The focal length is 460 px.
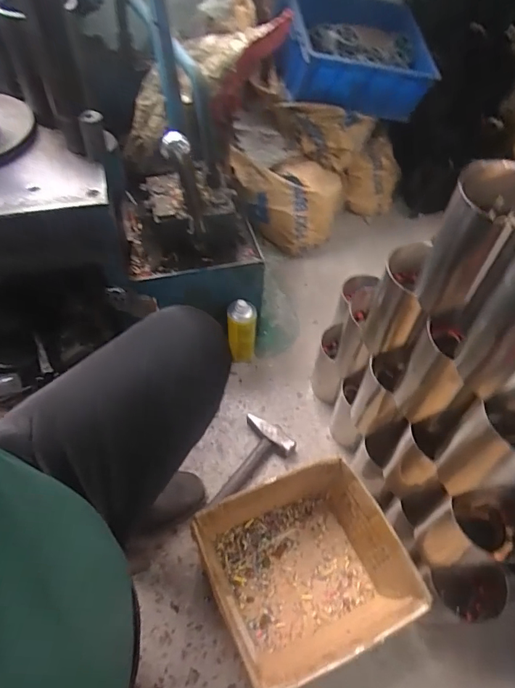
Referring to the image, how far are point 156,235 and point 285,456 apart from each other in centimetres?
53.0

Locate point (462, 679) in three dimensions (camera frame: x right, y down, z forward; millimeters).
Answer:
(350, 569, 738)

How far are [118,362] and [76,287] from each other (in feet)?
1.345

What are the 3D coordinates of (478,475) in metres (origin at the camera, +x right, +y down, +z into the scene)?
(0.284, 0.169, 0.572)

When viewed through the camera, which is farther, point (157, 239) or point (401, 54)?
point (401, 54)

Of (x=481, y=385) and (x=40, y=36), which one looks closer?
(x=481, y=385)

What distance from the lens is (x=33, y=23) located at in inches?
29.29

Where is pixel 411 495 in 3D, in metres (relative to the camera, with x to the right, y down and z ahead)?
(0.257, 0.253, 0.743)

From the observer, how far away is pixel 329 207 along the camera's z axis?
4.144ft

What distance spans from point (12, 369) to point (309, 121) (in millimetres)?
948

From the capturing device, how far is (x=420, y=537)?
72.9 centimetres

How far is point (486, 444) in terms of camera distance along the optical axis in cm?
55.2

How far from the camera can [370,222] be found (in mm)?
1490

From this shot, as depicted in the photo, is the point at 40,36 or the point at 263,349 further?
the point at 263,349

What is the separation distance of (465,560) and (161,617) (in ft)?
1.703

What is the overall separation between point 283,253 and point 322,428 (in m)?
0.554

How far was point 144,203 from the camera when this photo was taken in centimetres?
93.1

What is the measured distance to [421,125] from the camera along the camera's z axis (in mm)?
1409

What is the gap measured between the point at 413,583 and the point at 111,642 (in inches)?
20.61

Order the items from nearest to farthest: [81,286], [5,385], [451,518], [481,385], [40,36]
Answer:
1. [481,385]
2. [451,518]
3. [40,36]
4. [81,286]
5. [5,385]

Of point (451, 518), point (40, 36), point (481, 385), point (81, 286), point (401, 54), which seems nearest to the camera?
point (481, 385)

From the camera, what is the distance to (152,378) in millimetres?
582

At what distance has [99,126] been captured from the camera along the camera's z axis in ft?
2.704
